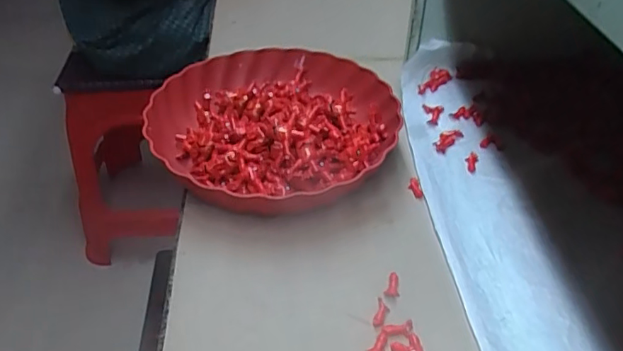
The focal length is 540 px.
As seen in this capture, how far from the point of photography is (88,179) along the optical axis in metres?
1.275

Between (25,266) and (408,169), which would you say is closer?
(408,169)

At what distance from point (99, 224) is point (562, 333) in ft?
3.672

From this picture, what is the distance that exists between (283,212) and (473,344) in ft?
0.596

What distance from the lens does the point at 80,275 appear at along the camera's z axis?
1732 millimetres

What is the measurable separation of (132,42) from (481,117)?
0.651m

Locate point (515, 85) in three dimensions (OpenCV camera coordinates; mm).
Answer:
(227, -100, 599)

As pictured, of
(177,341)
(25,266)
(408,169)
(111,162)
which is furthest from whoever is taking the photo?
(25,266)

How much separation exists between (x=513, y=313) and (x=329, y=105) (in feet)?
0.786

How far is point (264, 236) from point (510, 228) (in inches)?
8.05

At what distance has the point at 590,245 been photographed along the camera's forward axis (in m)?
0.433

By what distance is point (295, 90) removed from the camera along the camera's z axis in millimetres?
551

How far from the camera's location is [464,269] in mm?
422

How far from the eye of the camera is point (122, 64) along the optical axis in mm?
1004

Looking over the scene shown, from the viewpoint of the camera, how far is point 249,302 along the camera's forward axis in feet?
1.345

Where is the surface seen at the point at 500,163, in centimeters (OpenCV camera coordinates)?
(17.6, -1.2, 50.4)

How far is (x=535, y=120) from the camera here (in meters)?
0.552

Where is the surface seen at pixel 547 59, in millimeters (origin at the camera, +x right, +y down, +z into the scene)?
(258, -127, 588)

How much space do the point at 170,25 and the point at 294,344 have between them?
2.375 feet

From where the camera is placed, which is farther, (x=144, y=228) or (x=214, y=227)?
(x=144, y=228)

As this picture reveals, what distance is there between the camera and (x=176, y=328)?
0.396 metres

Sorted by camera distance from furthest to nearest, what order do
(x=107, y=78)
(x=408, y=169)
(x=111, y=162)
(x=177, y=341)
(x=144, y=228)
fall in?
(x=111, y=162) → (x=144, y=228) → (x=107, y=78) → (x=408, y=169) → (x=177, y=341)

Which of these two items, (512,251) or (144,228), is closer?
(512,251)
